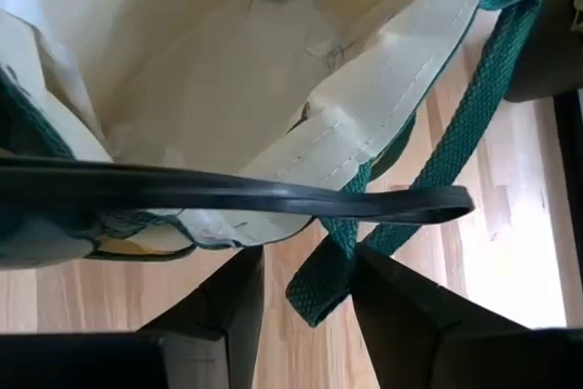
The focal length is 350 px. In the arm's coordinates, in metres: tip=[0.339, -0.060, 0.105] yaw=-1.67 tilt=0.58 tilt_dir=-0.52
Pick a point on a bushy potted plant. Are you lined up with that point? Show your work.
Bushy potted plant: at (568, 59)
Spot straight below the gripper: (312, 254)
Offset right in the image ≈ 0.209 m
Offset up in the image ≈ 0.132 m
Image right, in the arm's axes = (cos(yaw), sin(yaw)) = (cos(-1.67), sin(-1.67)) = (-0.099, -0.995)
Image up, in the arm's axes = (-sin(yaw), cos(yaw)) = (0.995, -0.099)
Move = offset right * image right + offset up * image up = 0.209 * (-0.099, -0.995) + 0.132 * (0.995, -0.099) = (0.111, -0.221) m
Target = tip + move = (0.339, -0.060) + (0.111, -0.221) = (0.450, -0.281) m
Distance to move = sqrt(0.111^2 + (-0.221)^2) = 0.247 m
Lined up (within 0.02 m)? 0.247 >= 0.02, so no
